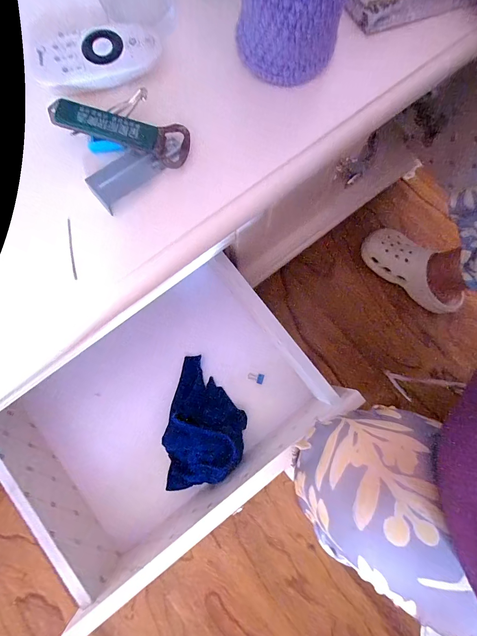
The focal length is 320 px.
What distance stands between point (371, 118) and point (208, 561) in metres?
0.748

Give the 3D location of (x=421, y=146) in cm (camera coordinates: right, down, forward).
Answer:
(32.6, -30.5, 56.3)

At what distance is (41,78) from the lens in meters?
0.257

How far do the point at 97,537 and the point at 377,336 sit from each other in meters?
0.642

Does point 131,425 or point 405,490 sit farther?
point 131,425

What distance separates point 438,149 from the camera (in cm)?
55.3

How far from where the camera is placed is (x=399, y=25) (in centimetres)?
28.4

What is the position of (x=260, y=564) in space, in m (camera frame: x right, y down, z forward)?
(0.043, 0.479, 0.614)

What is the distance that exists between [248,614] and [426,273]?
2.484 ft

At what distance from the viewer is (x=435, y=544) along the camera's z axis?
0.226 meters

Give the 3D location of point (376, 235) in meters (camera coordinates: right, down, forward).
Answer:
(0.295, -0.175, 0.675)

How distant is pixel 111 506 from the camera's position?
497mm

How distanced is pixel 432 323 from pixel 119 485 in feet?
2.318

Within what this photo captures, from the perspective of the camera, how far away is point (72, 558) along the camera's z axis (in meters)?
0.403

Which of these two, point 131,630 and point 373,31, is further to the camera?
point 131,630

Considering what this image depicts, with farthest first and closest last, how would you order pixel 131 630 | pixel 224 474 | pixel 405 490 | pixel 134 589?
pixel 131 630 → pixel 224 474 → pixel 134 589 → pixel 405 490

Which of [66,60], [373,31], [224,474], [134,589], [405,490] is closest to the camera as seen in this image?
[405,490]

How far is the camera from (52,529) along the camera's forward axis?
0.404m

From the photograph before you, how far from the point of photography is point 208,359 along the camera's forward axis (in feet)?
1.690

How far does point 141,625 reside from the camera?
0.598 meters

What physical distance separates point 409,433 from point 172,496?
1.292 feet

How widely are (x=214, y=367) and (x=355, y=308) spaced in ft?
1.283

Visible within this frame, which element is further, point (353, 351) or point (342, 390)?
point (353, 351)
